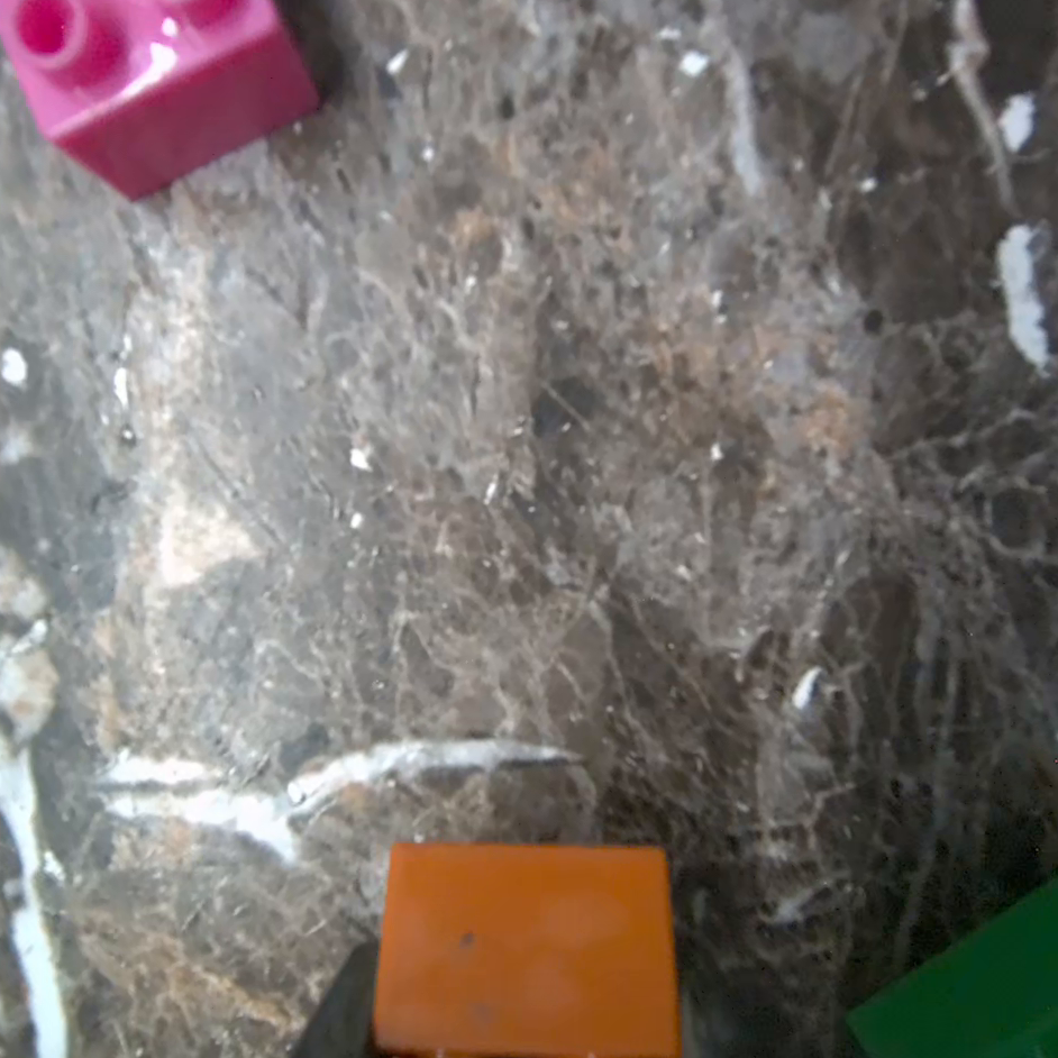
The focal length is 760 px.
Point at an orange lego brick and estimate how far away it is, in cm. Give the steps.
Location: (526, 938)
Opposite edges: (380, 950), (673, 955)
Size in the image = √((673 − 380)² + (955 − 950)²) = 293 px
Real size ≈ 3.1 cm
Depth = focal length × real size ÷ size in the image = 760 × 3.1 ÷ 293 = 8.0 cm
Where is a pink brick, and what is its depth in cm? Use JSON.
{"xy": [144, 35], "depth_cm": 9.0}
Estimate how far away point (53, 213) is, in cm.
11.1
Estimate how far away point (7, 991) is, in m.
0.12
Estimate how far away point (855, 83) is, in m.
0.11
